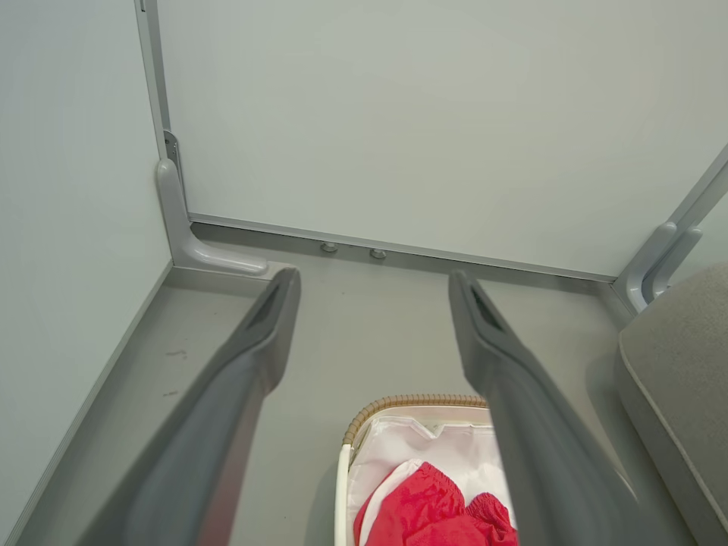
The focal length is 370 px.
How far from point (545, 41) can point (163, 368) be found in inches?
29.27

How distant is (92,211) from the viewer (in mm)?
372

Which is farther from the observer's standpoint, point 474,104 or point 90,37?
point 474,104

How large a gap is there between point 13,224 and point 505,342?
1.199ft

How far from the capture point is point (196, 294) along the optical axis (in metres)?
0.665

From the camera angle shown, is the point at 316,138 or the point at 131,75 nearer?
the point at 131,75

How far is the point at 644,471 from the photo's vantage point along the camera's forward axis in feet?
1.859

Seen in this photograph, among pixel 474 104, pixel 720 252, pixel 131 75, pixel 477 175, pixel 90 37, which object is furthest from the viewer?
pixel 720 252

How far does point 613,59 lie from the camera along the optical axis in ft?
1.719

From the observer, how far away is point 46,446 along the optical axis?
0.355 metres

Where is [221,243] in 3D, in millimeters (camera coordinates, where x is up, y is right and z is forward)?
(65, -300, 776)

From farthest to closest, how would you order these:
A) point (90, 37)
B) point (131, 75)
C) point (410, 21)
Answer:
point (410, 21)
point (131, 75)
point (90, 37)

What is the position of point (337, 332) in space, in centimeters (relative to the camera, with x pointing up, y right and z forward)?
(-10.6, -4.7, 66.2)

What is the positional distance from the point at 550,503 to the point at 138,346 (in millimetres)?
646

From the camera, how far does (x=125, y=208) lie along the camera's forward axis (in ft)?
1.426

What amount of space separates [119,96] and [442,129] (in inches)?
17.79

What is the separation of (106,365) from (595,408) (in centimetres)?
76.4

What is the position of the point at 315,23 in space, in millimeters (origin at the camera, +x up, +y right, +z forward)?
(347, -66, 491)

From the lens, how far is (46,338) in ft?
1.097

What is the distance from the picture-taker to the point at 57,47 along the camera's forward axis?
0.282 m

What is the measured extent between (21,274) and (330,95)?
447 mm

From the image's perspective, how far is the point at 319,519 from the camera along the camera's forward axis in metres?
0.450

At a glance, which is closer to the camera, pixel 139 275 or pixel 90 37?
pixel 90 37
